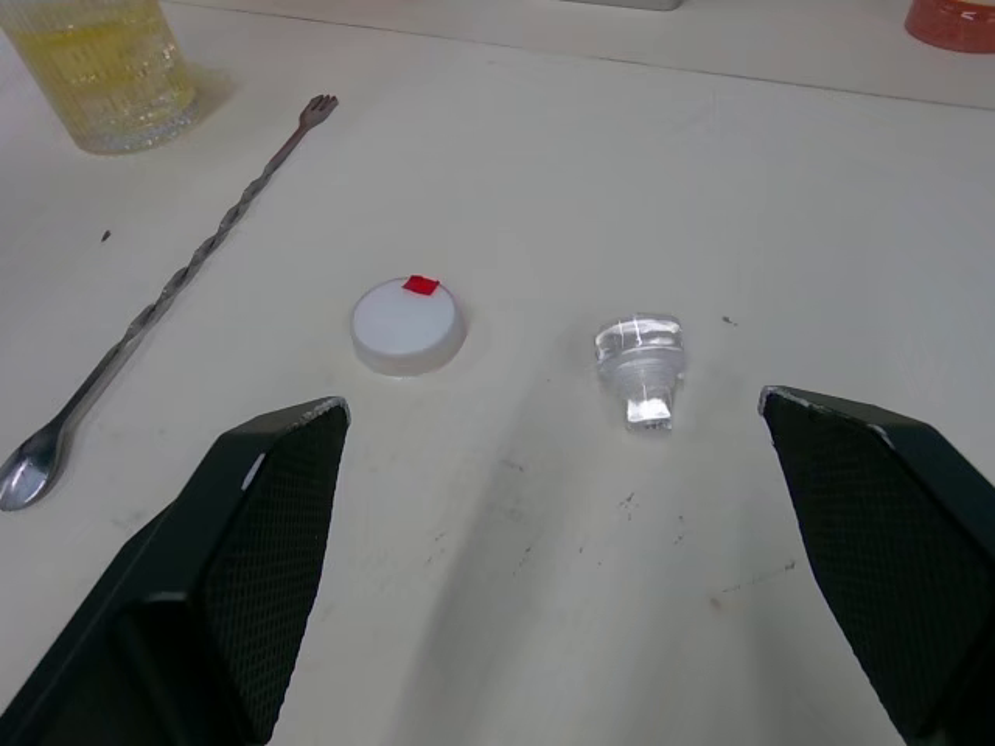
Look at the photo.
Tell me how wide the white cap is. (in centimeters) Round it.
4cm.
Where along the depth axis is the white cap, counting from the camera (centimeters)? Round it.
21cm.
